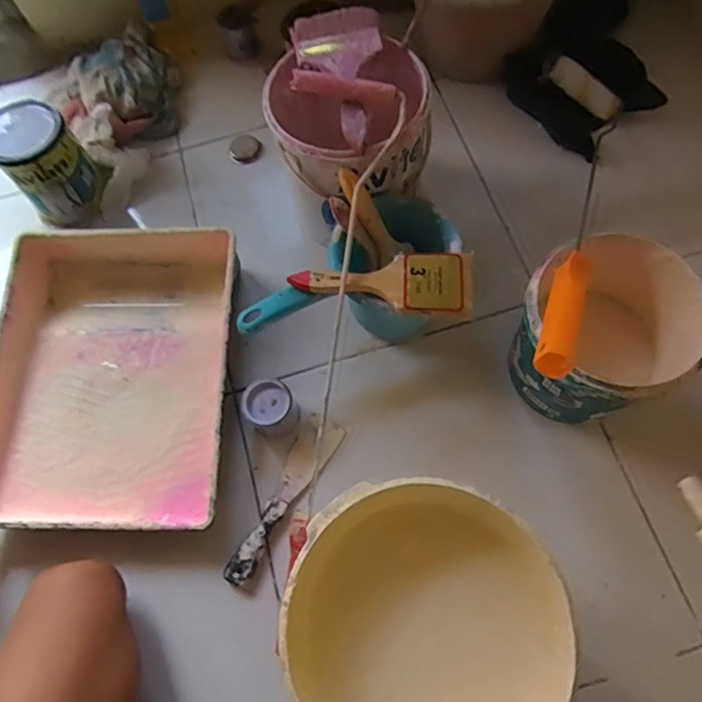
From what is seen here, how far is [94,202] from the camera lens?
79.6 cm

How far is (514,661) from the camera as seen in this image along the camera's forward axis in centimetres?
41.0

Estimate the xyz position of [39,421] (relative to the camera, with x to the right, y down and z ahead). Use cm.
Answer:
(-37.6, 8.5, 65.9)

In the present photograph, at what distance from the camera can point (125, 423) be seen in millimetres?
659

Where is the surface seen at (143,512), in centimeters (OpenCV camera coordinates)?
(-23.4, 18.2, 61.6)

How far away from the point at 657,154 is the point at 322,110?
0.47 meters

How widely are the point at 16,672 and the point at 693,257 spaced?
0.86m

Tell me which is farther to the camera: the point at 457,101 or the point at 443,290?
the point at 457,101

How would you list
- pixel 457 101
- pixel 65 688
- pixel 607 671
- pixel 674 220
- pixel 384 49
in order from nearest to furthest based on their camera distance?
pixel 65 688 < pixel 607 671 < pixel 384 49 < pixel 674 220 < pixel 457 101

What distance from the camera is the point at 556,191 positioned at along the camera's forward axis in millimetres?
706

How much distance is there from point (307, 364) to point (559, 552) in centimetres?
36.1

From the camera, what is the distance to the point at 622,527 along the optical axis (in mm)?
596

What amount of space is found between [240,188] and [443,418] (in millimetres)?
456

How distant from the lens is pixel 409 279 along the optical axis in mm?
572

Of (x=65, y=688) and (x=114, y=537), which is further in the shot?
(x=114, y=537)

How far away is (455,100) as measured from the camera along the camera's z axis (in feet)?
2.77

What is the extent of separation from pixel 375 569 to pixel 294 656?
0.331 feet

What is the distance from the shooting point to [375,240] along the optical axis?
0.63 m

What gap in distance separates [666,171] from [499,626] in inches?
25.18

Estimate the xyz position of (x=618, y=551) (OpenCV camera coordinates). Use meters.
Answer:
(0.289, 0.216, 0.588)

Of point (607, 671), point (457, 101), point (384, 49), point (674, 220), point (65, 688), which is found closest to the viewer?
point (65, 688)

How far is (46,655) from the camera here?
455 millimetres
